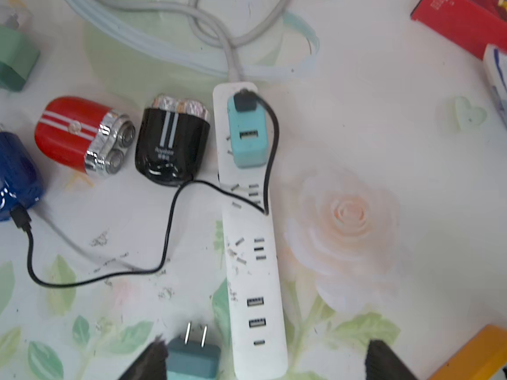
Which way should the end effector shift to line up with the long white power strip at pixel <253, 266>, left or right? That's left.
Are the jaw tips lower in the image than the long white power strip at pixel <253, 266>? Yes.
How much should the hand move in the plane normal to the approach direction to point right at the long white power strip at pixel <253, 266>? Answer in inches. Shift 0.4 in to the left and 2.7 in down.
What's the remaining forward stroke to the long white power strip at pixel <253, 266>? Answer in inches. Roughly 4.7 in ahead of the tips.
